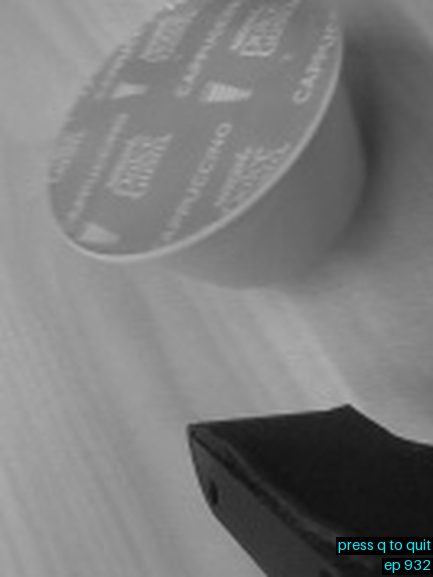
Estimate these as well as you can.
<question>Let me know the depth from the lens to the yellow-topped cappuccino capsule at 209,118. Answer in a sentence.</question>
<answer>The distance from the camera to the yellow-topped cappuccino capsule at 209,118 is 10.3 cm.</answer>
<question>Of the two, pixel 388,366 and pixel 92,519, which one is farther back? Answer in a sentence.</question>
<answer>Between pixel 388,366 and pixel 92,519, the greater distance from the camera belongs to pixel 92,519.</answer>
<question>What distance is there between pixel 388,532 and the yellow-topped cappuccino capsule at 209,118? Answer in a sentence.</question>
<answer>The Euclidean distance from pixel 388,532 to the yellow-topped cappuccino capsule at 209,118 measures 6.1 cm.</answer>
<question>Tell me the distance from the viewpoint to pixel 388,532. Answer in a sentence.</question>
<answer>Pixel 388,532 sits 6.9 cm from the camera.</answer>
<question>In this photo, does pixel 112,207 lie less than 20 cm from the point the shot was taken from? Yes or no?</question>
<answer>Yes.</answer>
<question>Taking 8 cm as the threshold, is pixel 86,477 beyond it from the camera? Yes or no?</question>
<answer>Yes.</answer>
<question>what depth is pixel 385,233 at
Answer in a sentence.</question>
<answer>Measured from the camera, pixel 385,233 is 13.0 cm away.</answer>
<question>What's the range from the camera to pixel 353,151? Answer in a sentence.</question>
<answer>Relative to the camera, pixel 353,151 sits at a depth of 11.4 cm.</answer>
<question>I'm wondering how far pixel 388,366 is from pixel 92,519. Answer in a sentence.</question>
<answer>The actual distance between pixel 92,519 and pixel 388,366 is close to 7.3 cm.</answer>
